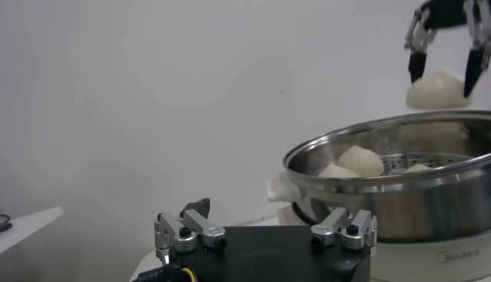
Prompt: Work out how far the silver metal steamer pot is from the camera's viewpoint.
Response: approximately 231 mm

